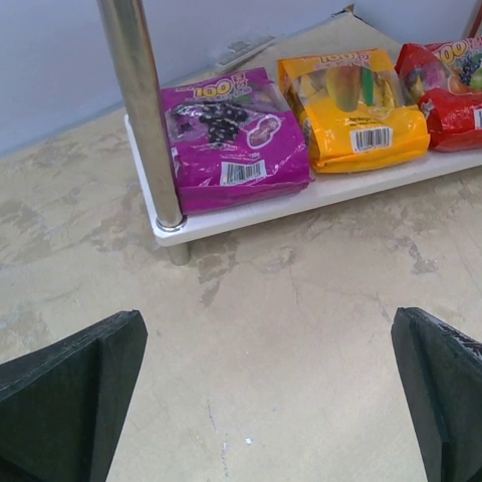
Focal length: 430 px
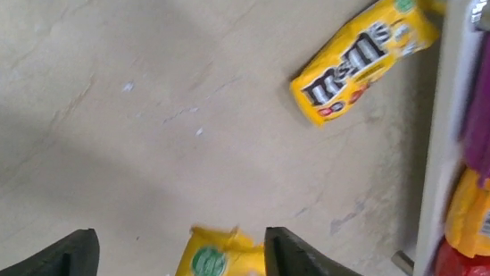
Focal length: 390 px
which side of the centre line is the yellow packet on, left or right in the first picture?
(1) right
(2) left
1
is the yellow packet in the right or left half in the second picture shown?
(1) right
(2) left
1
